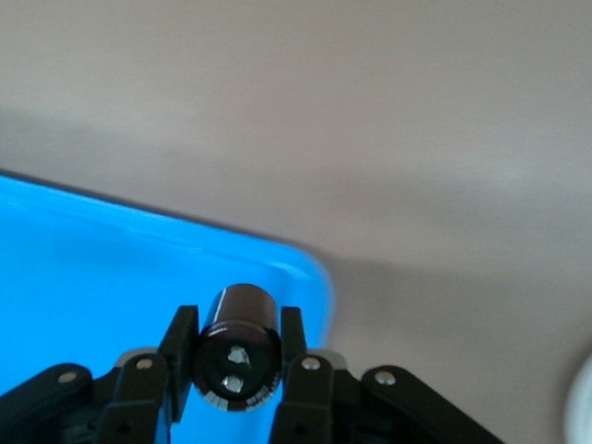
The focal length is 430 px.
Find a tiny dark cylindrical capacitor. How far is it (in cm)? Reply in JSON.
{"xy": [237, 353], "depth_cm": 13.7}
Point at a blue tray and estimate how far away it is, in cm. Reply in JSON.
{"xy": [33, 276], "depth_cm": 31.8}
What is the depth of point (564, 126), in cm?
29.9
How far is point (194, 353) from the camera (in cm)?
14.1
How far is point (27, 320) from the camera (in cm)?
32.0
